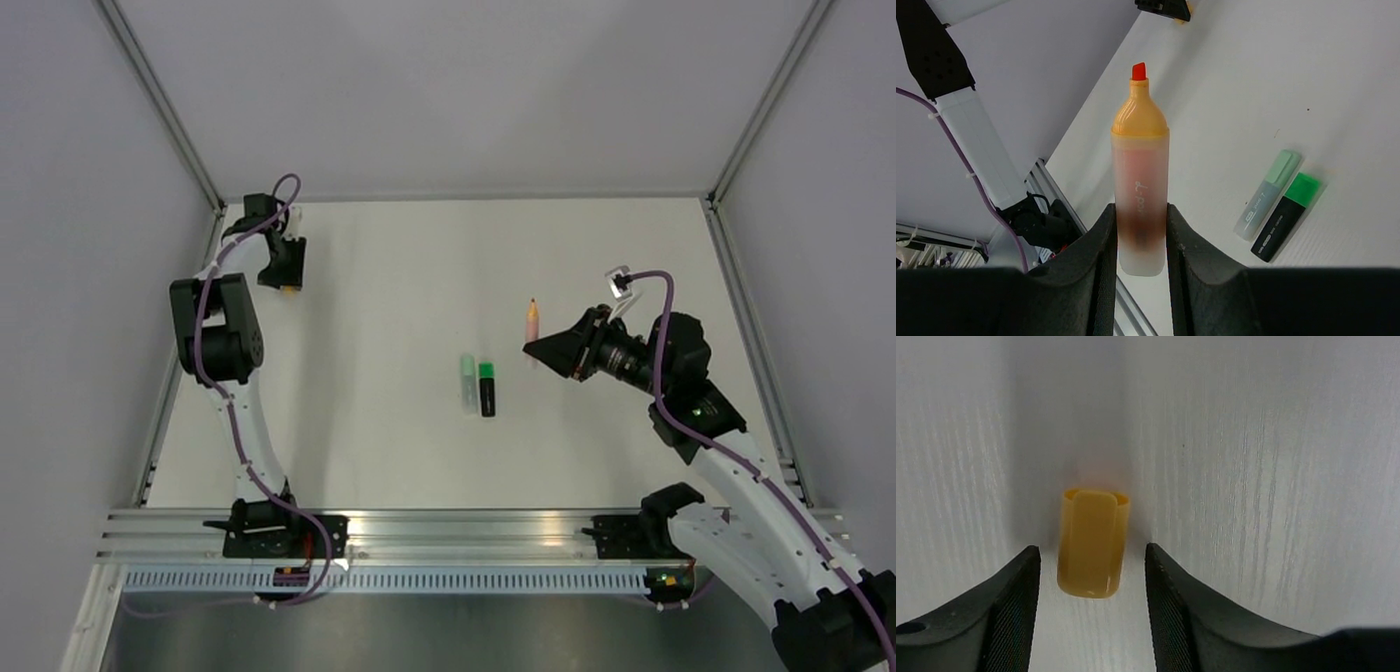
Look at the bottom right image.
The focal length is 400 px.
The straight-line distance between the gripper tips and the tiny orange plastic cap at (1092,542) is 1 cm.
